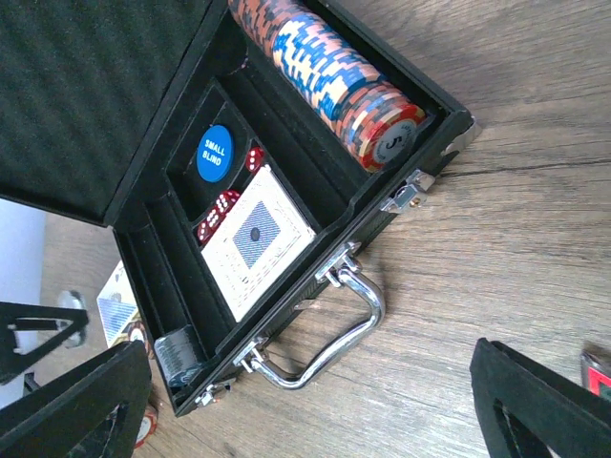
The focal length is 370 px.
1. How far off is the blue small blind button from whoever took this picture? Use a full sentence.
The blue small blind button lies at roughly 31.3 centimeters from the camera.
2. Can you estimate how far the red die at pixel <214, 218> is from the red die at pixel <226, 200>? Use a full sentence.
From the red die at pixel <226, 200> to the red die at pixel <214, 218> it is 2.0 centimeters.
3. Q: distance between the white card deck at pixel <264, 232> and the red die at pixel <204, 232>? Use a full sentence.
A straight line from the white card deck at pixel <264, 232> to the red die at pixel <204, 232> would be 7.6 centimeters long.
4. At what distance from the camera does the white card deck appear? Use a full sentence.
In this image, the depth of the white card deck is roughly 24.4 centimeters.
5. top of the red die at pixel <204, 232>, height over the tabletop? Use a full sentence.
Measured up from the tabletop, the highest point of the red die at pixel <204, 232> is at 2.3 centimeters.
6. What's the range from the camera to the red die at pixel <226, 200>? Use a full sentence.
The camera sees the red die at pixel <226, 200> at a depth of 28.1 centimeters.
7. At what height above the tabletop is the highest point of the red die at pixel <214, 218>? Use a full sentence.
Measured up from the tabletop, the highest point of the red die at pixel <214, 218> is at 2.3 centimeters.
